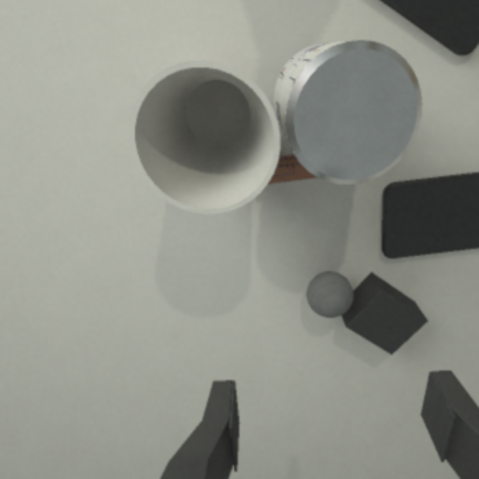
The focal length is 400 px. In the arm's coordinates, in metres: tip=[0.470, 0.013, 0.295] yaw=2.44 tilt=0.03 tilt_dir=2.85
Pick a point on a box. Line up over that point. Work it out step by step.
Box: pixel (383, 314)
Spot straight below the gripper: (284, 207)
Offset right in the image ≈ 0.085 m
Offset up in the image ≈ -0.096 m
Image right, in the arm's axes = (cos(yaw), sin(yaw)) = (cos(2.44), sin(2.44)) = (-0.764, 0.645)
Image up, in the arm's axes = (-sin(yaw), cos(yaw)) = (-0.645, -0.764)
Move = offset right * image right + offset up * image up = 0.085 * (-0.764, 0.645) + (-0.096) * (-0.645, -0.764) = (-0.003, 0.128) m
Goal = tip + move = (0.470, 0.013) + (-0.003, 0.128) = (0.467, 0.141) m
Distance to move = sqrt((-0.003)^2 + 0.128^2) = 0.128 m
Lined up to begin with (within 0.02 m)? 0.128 >= 0.02, so no
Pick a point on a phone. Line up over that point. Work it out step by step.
Phone: pixel (465, 211)
Spot straight below the gripper: (284, 207)
Offset right in the image ≈ 0.159 m
Offset up in the image ≈ -0.011 m
Image right, in the arm's axes = (cos(yaw), sin(yaw)) = (cos(2.44), sin(2.44)) = (-0.764, 0.645)
Image up, in the arm's axes = (-sin(yaw), cos(yaw)) = (-0.645, -0.764)
Move = offset right * image right + offset up * image up = 0.159 * (-0.764, 0.645) + (-0.011) * (-0.645, -0.764) = (-0.114, 0.111) m
Goal = tip + move = (0.470, 0.013) + (-0.114, 0.111) = (0.356, 0.124) m
Distance to move = sqrt((-0.114)^2 + 0.111^2) = 0.159 m
Lined up to begin with (within 0.02 m)? 0.159 >= 0.02, so no
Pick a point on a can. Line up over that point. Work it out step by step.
Can: pixel (348, 109)
Spot straight below the gripper: (284, 207)
Offset right in the image ≈ 0.027 m
Offset up in the image ≈ 0.092 m
Image right, in the arm's axes = (cos(yaw), sin(yaw)) = (cos(2.44), sin(2.44)) = (-0.764, 0.645)
Image up, in the arm's axes = (-sin(yaw), cos(yaw)) = (-0.645, -0.764)
Move = offset right * image right + offset up * image up = 0.027 * (-0.764, 0.645) + 0.092 * (-0.645, -0.764) = (-0.080, -0.053) m
Goal = tip + move = (0.470, 0.013) + (-0.080, -0.053) = (0.390, -0.040) m
Distance to move = sqrt((-0.080)^2 + (-0.053)^2) = 0.096 m
Lined up to begin with (within 0.02 m)? 0.096 >= 0.02, so no
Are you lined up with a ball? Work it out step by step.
Ball: pixel (329, 295)
Spot straight below the gripper: (284, 207)
Offset right in the image ≈ 0.034 m
Offset up in the image ≈ -0.068 m
Image right, in the arm's axes = (cos(yaw), sin(yaw)) = (cos(2.44), sin(2.44)) = (-0.764, 0.645)
Image up, in the arm's axes = (-sin(yaw), cos(yaw)) = (-0.645, -0.764)
Move = offset right * image right + offset up * image up = 0.034 * (-0.764, 0.645) + (-0.068) * (-0.645, -0.764) = (0.018, 0.074) m
Goal = tip + move = (0.470, 0.013) + (0.018, 0.074) = (0.488, 0.087) m
Distance to move = sqrt(0.018^2 + 0.074^2) = 0.076 m
Lined up (within 0.02 m)? 0.076 >= 0.02, so no
